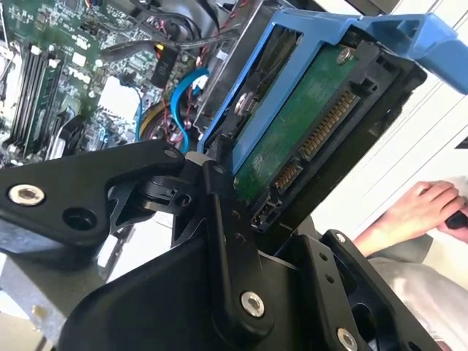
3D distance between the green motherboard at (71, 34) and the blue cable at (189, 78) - 17.6 cm
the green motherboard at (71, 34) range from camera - 32.9 cm
